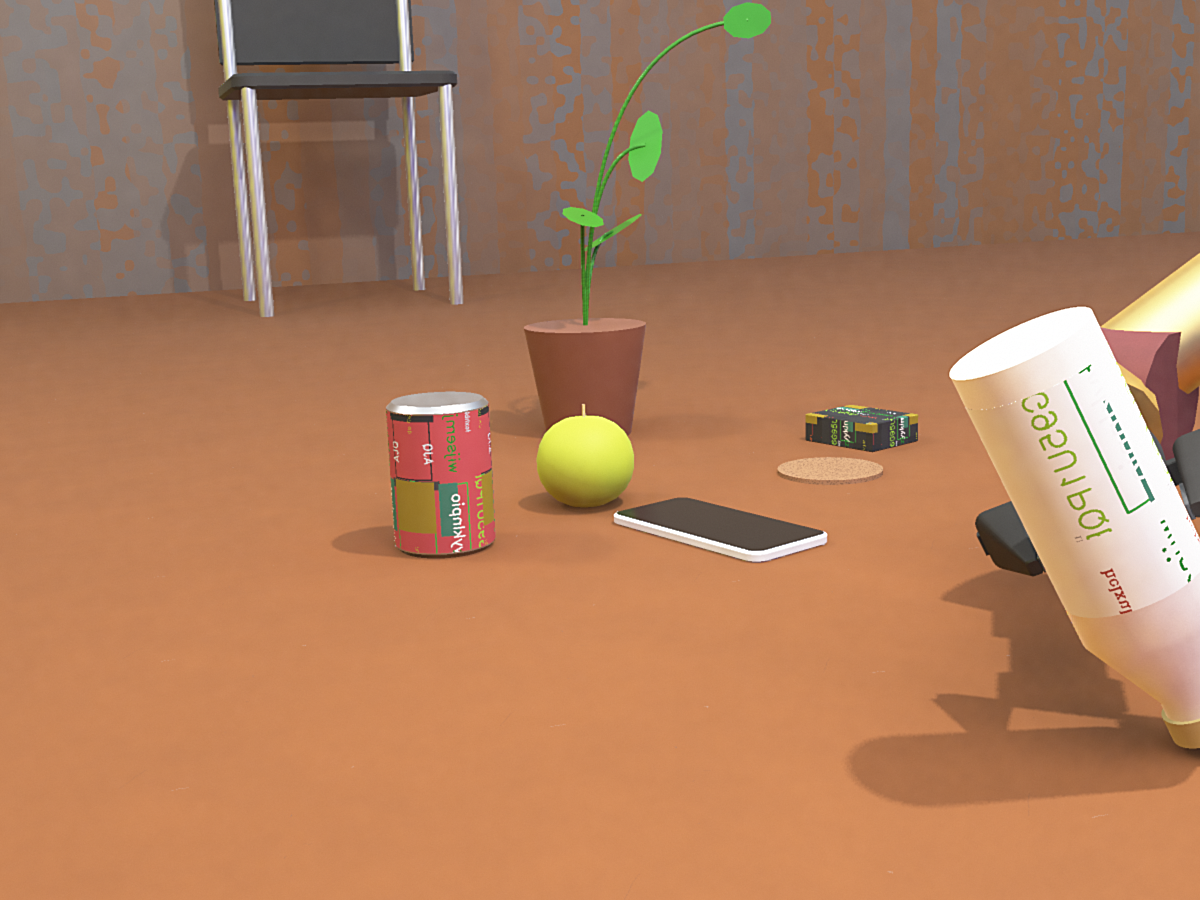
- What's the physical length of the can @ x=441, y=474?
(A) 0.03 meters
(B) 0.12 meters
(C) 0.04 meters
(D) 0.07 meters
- B
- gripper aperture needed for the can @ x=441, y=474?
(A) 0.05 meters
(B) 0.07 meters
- B
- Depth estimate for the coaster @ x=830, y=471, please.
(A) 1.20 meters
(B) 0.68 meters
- A
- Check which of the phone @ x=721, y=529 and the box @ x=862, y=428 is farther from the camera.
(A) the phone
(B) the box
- B
